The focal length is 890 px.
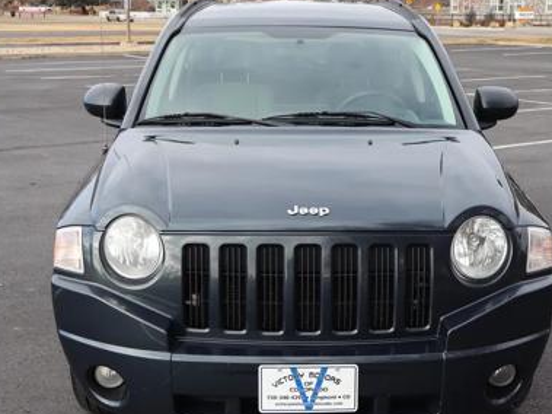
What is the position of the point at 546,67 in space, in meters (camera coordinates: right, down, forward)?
(8.35, -4.29, 27.26)

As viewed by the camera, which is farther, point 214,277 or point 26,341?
point 26,341

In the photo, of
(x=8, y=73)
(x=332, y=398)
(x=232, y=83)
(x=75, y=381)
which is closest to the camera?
(x=332, y=398)

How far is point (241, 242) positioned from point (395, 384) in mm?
694

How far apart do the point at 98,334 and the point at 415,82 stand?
2.17 metres

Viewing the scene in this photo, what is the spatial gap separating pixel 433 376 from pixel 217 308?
0.75 meters

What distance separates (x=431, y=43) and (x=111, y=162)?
197 centimetres

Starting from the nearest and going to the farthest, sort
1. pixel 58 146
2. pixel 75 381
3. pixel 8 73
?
pixel 75 381 → pixel 58 146 → pixel 8 73

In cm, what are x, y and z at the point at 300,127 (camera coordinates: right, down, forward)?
(11, -35, 397)

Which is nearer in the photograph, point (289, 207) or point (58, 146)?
point (289, 207)

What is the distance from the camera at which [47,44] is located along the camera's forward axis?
34.4m

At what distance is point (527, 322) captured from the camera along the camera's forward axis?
10.2 feet

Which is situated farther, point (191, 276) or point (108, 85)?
point (108, 85)

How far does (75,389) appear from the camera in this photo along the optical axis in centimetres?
359

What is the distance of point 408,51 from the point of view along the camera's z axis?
183 inches

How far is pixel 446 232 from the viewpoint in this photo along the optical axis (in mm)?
3042

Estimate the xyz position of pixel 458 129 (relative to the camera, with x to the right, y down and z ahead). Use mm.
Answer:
(840, -360, 4091)

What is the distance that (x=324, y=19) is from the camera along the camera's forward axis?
15.9 feet

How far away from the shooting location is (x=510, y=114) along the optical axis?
177 inches

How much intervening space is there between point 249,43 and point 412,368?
2.28m

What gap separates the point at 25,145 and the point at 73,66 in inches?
570

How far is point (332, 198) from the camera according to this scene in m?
3.13

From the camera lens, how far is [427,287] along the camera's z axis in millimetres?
3020
